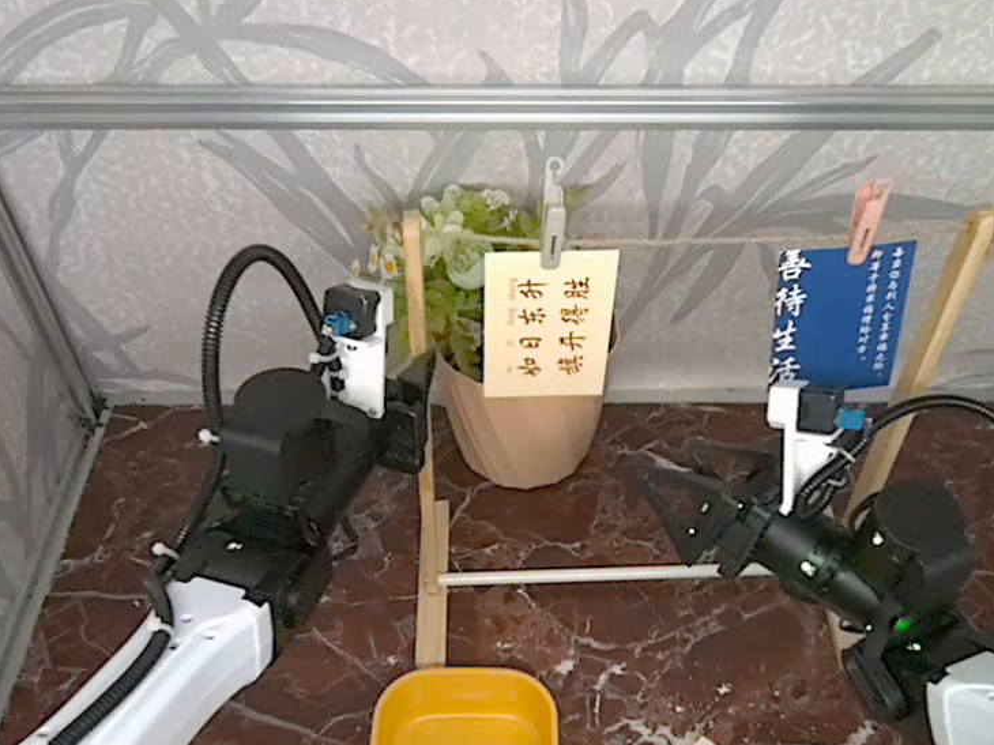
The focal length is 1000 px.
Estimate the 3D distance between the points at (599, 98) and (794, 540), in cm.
49.7
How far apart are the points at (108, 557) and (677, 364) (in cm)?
69.3
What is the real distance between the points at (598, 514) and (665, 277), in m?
0.28
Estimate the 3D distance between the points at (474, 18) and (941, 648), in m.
0.67
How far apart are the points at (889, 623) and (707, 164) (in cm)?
57.2
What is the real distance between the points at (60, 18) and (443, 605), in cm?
65.7
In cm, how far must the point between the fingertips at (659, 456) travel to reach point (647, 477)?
4.5
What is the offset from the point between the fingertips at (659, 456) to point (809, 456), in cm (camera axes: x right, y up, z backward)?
9.4, -0.2, 7.2
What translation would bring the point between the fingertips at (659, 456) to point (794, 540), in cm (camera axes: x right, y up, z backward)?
8.7, -6.1, 6.1
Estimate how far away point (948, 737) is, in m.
0.63
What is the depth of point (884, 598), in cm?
66.9
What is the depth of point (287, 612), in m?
0.61
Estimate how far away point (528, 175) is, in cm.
104.4
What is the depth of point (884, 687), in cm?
65.8
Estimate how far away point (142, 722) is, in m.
0.50
